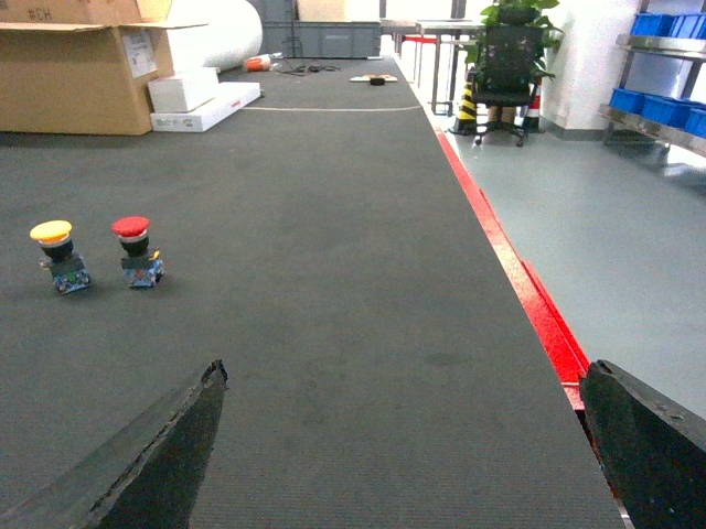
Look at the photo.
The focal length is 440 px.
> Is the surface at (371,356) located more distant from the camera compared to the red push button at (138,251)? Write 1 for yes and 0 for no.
0
